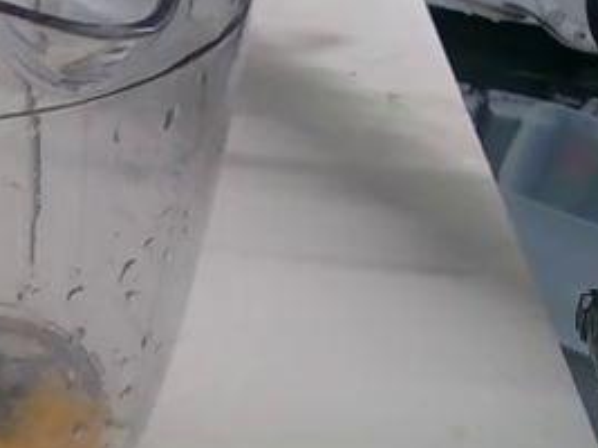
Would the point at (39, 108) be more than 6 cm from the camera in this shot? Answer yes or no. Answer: Yes.
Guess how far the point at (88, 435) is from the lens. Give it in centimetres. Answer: 20.6 cm.
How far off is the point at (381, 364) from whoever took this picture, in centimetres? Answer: 31.9 cm.
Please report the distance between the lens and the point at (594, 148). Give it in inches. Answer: 51.0 in.
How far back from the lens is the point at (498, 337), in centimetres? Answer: 34.1 cm.
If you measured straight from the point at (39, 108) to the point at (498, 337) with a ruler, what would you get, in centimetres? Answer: 25.2 cm.
